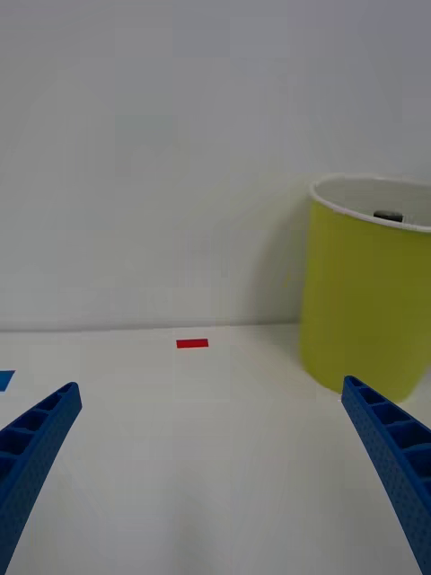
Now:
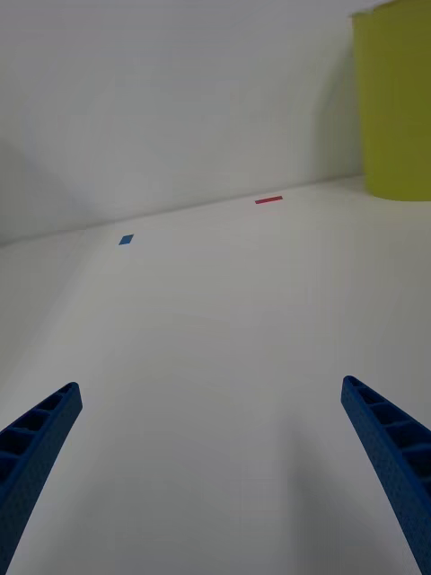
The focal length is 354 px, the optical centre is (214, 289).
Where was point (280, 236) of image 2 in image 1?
[196, 435]
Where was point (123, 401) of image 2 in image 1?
out of view
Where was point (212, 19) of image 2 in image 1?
[156, 145]
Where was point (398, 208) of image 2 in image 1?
[331, 410]
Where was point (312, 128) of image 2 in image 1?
[252, 273]
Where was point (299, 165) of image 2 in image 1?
[232, 305]
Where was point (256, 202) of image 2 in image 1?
[177, 343]
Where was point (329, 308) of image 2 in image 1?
out of view
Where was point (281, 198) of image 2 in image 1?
[206, 343]
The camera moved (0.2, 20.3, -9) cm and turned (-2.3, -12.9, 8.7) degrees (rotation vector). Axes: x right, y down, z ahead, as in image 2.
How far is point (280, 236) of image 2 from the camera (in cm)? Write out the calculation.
In image 1: (196, 435)
Lens distortion: small
Corrected for the turn = (196, 435) rotated by (2.3, 12.9, -8.7) degrees = (297, 416)
Shift in y = 416 − 236 = 180 px
Pixels from centre = 416 − 289 = 127 px
Depth = (focal length × move down − pixels from centre × move ahead) / shift = (354 × 20.3 − 127 × (-9)) / 180 = (7186.2 − (-1143)) / 180 = 8329.2 / 180 = 46.3 cm
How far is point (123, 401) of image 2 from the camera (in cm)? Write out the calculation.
In image 1: out of view, so can't triangulate
Depth ≈ 26.6 cm
